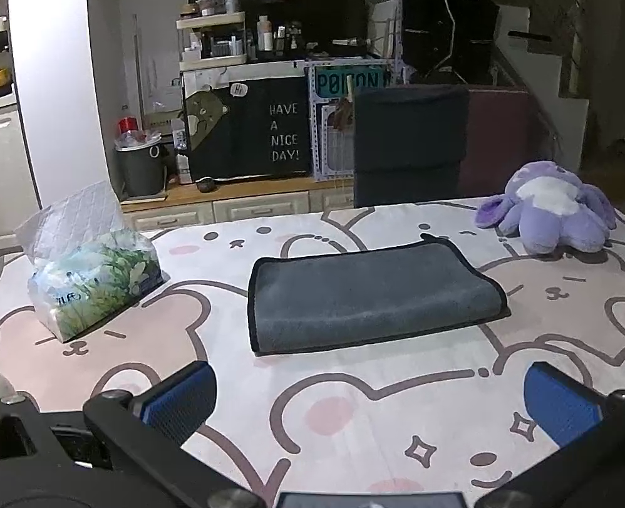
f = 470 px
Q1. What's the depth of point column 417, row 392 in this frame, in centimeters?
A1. 44.3

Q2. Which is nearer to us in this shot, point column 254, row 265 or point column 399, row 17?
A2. point column 254, row 265

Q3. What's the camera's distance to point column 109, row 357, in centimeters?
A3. 51.2

